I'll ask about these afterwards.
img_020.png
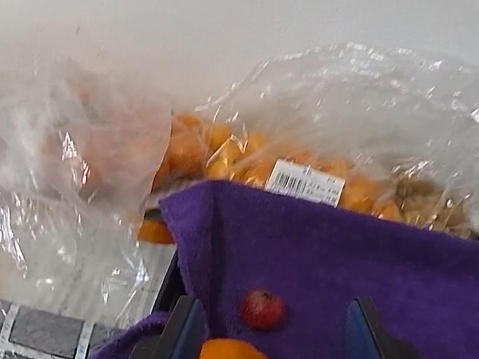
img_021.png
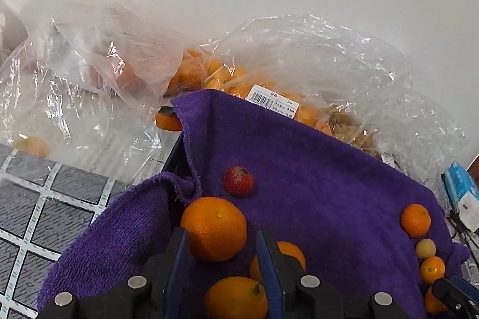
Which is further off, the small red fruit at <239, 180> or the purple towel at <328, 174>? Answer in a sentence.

As for the small red fruit at <239, 180> and the purple towel at <328, 174>, the farther away is the purple towel.

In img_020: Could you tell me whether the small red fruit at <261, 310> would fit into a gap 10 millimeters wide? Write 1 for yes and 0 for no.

0

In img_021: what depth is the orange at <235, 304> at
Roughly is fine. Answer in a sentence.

The estimated depth of the orange at <235, 304> from the camera is 97 millimeters.

